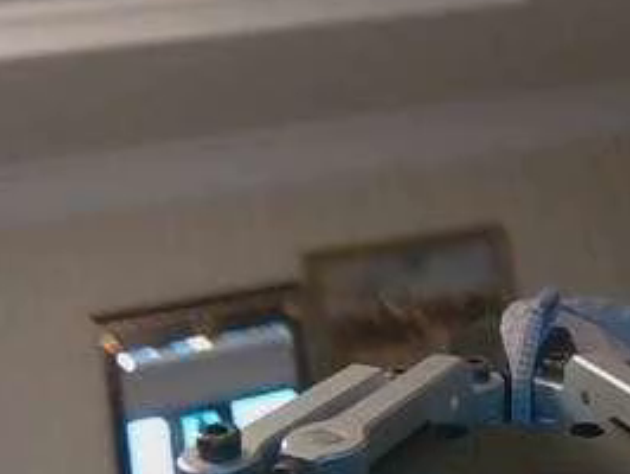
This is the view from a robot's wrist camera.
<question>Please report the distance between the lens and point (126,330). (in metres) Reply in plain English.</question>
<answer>Relative to the camera, point (126,330) sits at a depth of 3.570 metres.</answer>
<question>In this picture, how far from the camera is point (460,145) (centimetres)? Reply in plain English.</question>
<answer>Seen from the camera, point (460,145) lies at a depth of 387.3 centimetres.</answer>
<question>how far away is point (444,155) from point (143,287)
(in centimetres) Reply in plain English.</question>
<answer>The distance of point (143,287) from point (444,155) is about 129.4 centimetres.</answer>
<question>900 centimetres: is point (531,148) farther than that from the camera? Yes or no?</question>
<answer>no</answer>
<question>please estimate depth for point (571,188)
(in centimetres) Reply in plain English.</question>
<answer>Seen from the camera, point (571,188) lies at a depth of 386.8 centimetres.</answer>
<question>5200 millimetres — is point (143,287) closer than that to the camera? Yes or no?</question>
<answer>yes</answer>
